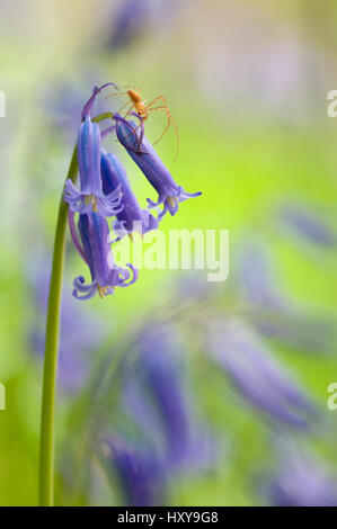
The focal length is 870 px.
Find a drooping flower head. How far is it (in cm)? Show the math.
Pixel: (151, 166)
Edges: (116, 114), (178, 207)
Size in pixels = √((178 - 116)² + (207 - 114)²) = 112 px
True size ≈ 1.9 cm
Depth = focal length × true size / size in pixels = 870 × 1.9 / 112 = 14.8 cm
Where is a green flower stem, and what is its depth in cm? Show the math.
Pixel: (53, 349)
Edges: (40, 504), (97, 116)
Size in pixels = √((97 - 40)² + (504 - 116)²) = 392 px
True size ≈ 6.5 cm
Depth = focal length × true size / size in pixels = 870 × 6.5 / 392 = 14.4 cm
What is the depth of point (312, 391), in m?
0.195
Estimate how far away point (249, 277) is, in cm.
20.0
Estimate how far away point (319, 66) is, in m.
0.201
